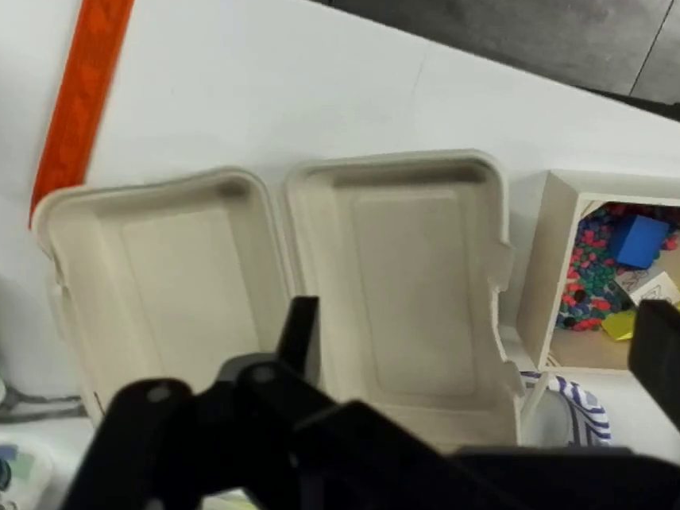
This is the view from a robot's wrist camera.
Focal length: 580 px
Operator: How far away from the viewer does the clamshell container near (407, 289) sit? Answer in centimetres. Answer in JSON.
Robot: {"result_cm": 40.9}
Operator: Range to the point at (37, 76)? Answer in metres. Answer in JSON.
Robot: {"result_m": 0.402}
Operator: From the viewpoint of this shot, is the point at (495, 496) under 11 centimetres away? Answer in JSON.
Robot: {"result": true}
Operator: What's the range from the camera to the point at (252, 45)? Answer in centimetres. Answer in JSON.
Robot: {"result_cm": 39.2}
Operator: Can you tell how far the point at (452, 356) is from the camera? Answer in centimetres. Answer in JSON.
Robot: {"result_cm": 41.8}
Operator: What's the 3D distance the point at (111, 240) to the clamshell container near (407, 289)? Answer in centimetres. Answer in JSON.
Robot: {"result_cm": 21.7}
